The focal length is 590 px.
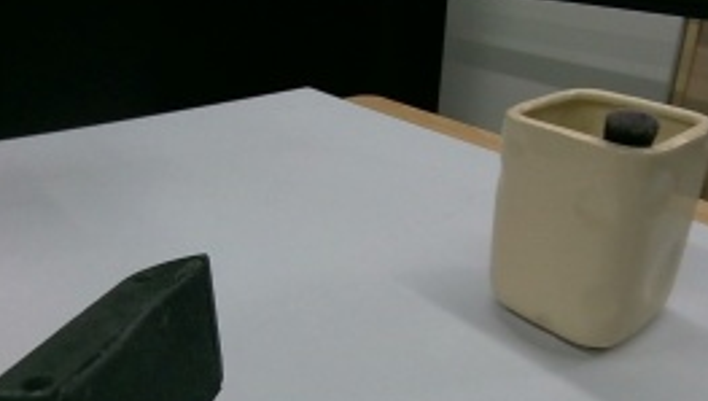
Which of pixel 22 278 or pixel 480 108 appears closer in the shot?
pixel 22 278

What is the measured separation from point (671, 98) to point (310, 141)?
1185mm

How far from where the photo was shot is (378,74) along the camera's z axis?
159.4 cm

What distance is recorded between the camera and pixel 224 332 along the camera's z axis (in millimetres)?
298

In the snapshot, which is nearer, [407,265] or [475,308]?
[475,308]

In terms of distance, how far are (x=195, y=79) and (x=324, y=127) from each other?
2.404 feet

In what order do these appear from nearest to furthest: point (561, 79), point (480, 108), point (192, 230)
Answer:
point (192, 230)
point (561, 79)
point (480, 108)

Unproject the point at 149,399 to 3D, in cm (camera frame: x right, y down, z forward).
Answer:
(-2.2, 2.2, 6.7)

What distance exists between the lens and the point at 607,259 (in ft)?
0.789

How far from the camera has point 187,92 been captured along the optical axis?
125.3 centimetres

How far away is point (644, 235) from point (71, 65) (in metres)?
1.079

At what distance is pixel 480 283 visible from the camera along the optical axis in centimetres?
33.0

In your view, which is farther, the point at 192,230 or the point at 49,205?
the point at 49,205

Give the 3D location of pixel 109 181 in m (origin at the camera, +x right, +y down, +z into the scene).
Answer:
(-0.187, -0.013, 0.483)

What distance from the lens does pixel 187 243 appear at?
0.387 metres

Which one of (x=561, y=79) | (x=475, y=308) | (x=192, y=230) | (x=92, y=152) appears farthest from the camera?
(x=561, y=79)

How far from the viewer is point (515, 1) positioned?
5.397ft

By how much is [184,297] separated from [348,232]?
32.2cm

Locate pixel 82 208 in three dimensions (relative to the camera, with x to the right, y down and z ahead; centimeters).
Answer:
(-18.8, 0.7, 43.8)

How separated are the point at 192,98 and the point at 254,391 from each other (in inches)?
42.59

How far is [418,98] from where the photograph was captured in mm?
1734

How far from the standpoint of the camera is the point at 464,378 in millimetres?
258

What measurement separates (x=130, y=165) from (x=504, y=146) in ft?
1.151
